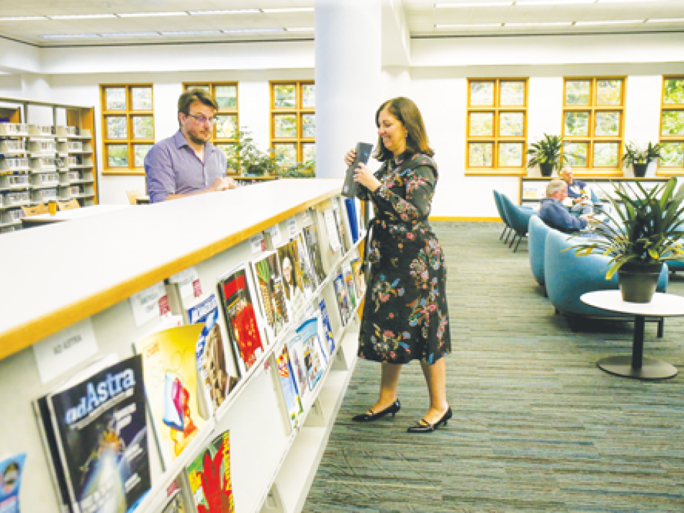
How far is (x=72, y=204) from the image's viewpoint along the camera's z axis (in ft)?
22.3

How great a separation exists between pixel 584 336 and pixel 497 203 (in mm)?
4480

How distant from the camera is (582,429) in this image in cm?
282

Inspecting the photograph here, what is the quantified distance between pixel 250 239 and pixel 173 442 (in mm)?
845

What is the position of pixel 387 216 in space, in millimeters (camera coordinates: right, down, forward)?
(206, -183, 2614)

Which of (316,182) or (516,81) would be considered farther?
(516,81)

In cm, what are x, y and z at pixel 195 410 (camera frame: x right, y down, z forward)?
(-32, 34, 126)

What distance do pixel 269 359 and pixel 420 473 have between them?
979 mm

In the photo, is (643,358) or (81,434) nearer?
(81,434)

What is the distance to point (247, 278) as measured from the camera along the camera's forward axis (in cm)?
170

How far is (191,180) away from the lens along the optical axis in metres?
2.95

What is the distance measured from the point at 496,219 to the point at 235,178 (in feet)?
17.5

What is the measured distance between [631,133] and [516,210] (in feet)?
14.5

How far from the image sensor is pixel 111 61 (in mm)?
11025

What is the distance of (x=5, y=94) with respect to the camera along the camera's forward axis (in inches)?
480

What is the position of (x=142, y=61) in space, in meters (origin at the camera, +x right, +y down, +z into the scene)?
(-3.79, -3.69, 10.97)

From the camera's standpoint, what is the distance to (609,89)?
34.9 feet

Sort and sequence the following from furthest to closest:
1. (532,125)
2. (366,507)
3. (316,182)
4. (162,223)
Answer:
1. (532,125)
2. (316,182)
3. (366,507)
4. (162,223)

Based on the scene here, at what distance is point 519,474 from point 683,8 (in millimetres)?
8757

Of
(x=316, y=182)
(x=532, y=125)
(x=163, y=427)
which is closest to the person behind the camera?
(x=163, y=427)

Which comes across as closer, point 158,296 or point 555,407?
point 158,296

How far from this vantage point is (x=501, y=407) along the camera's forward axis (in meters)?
3.09

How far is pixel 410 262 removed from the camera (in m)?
2.57
